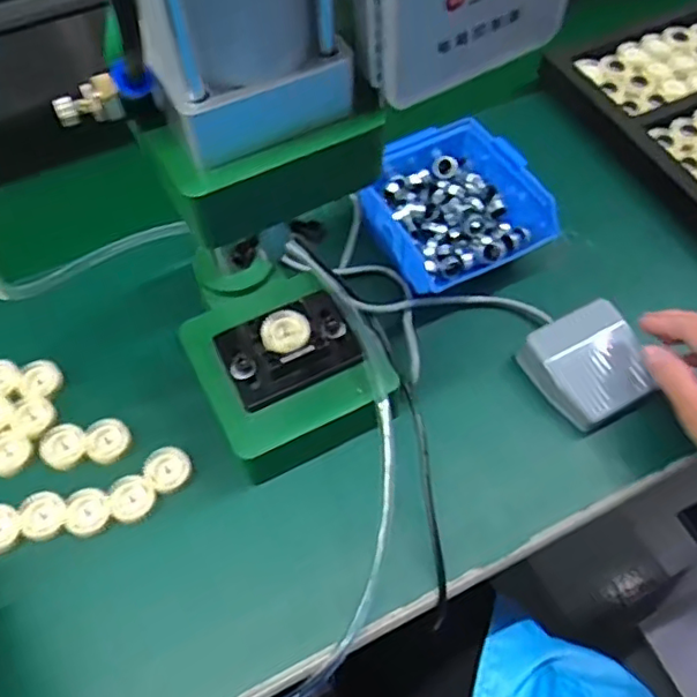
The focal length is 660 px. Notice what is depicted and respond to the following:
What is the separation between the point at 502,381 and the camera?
0.520 meters

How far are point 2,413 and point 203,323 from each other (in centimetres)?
16.7

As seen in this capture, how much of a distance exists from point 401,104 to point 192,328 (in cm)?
27.2

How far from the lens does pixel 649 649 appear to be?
3.515ft

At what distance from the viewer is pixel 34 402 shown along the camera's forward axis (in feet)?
1.649

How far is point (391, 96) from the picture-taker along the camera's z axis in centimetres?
28.2

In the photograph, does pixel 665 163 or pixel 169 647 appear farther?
pixel 665 163

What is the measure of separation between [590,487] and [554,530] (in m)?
0.053

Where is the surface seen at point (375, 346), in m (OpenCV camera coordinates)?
(0.019, -0.001, 0.473)

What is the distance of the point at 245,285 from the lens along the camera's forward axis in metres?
0.525

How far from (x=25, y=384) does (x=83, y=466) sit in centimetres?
8.6

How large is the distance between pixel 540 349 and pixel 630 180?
0.755 ft

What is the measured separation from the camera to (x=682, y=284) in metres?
0.599

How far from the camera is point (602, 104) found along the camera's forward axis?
638 mm

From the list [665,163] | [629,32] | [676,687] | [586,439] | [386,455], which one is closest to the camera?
[386,455]

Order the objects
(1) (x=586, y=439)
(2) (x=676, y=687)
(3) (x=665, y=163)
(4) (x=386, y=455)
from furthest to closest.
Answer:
1. (2) (x=676, y=687)
2. (3) (x=665, y=163)
3. (1) (x=586, y=439)
4. (4) (x=386, y=455)

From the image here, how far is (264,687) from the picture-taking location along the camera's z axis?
40.7cm

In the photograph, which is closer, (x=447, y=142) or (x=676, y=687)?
(x=447, y=142)

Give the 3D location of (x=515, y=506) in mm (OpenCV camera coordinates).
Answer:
(121, 115, 482)

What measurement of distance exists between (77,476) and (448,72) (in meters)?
0.372

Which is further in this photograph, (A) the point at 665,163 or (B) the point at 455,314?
(A) the point at 665,163

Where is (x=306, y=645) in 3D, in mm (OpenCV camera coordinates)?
(-28, 199, 443)

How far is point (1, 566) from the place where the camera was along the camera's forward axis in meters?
0.444
